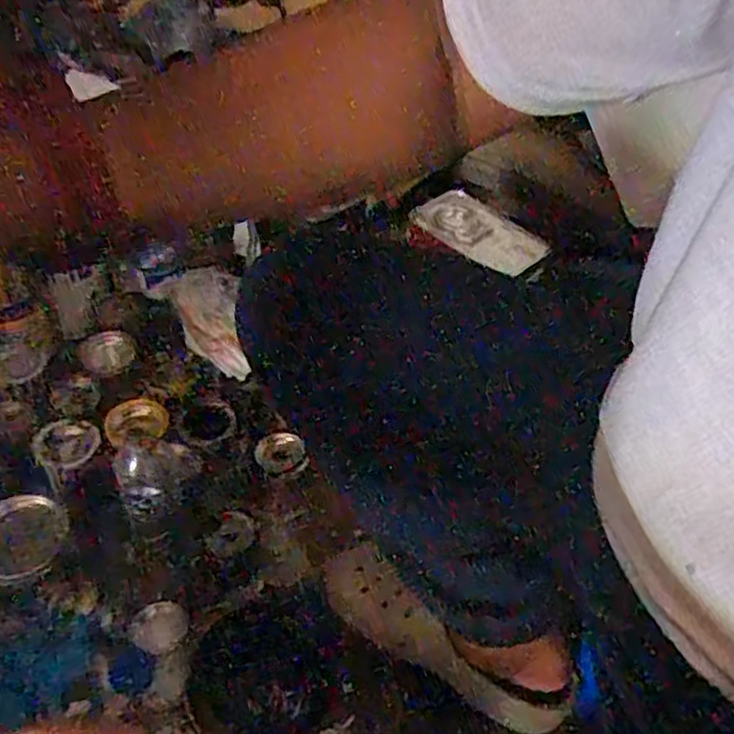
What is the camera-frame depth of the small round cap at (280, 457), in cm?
82.9
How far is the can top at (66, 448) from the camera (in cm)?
80.0
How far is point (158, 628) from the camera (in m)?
0.719
